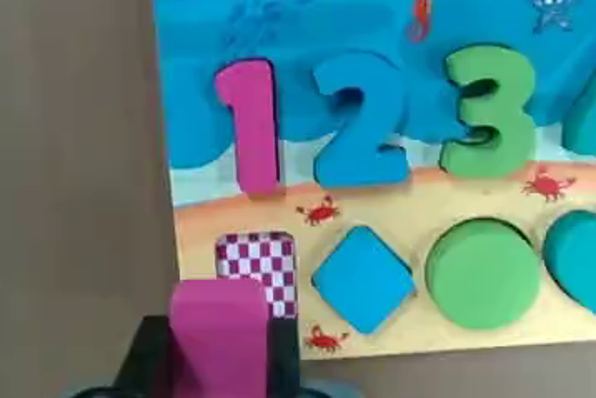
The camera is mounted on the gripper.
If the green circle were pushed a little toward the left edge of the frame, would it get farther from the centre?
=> no
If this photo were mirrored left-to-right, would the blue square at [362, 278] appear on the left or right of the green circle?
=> right
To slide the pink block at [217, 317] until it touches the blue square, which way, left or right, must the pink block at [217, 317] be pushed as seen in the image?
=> right
